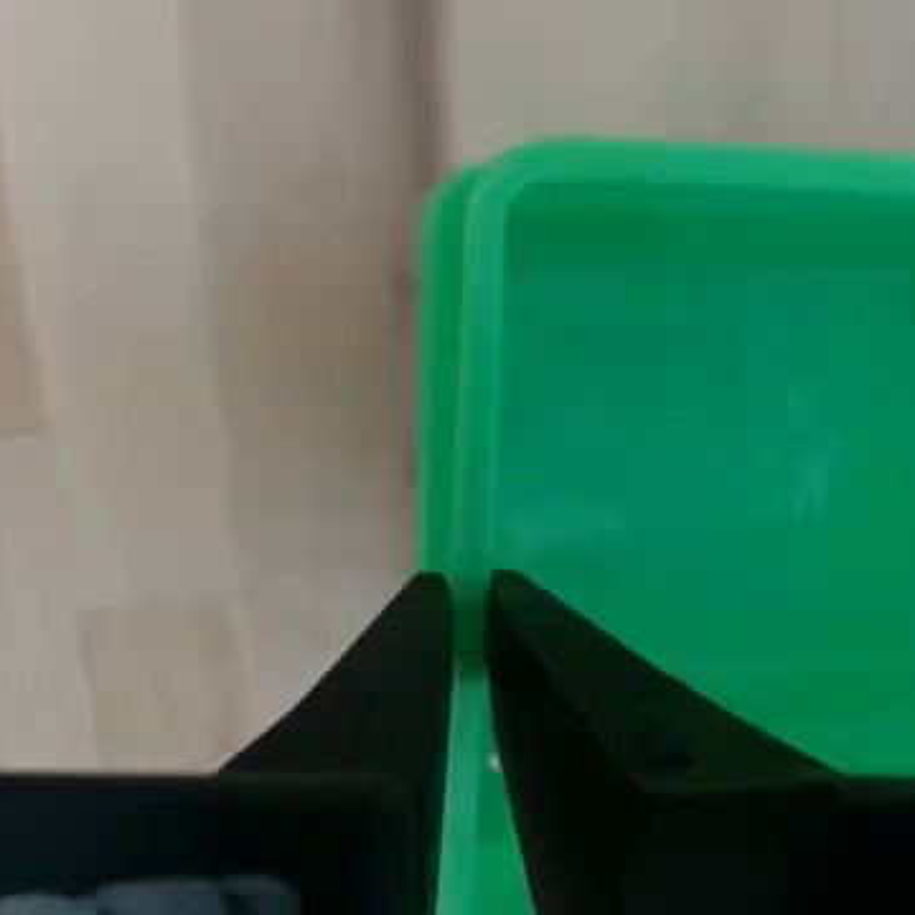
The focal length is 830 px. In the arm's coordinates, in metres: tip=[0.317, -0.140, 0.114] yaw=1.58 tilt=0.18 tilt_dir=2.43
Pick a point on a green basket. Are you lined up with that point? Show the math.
Green basket: pixel (806, 369)
Spot straight below the gripper: (372, 435)
Gap right in the image ≈ 0.094 m
Gap up in the image ≈ 0.022 m
Image right, in the arm's axes = (cos(yaw), sin(yaw)) = (cos(1.58), sin(1.58)) = (-0.009, 1.000)
Image up, in the arm's axes = (-sin(yaw), cos(yaw)) = (-1.000, -0.009)
Move = gap right × image right + gap up × image up = 0.094 × (-0.009, 1.000) + 0.022 × (-1.000, -0.009) = (-0.023, 0.094) m
Target = tip + move = (0.317, -0.140) + (-0.023, 0.094) = (0.294, -0.046) m
Length of the move = √((-0.023)² + 0.094²) = 0.097 m
Lined up (within 0.02 m)? 0.097 ≥ 0.02, so no
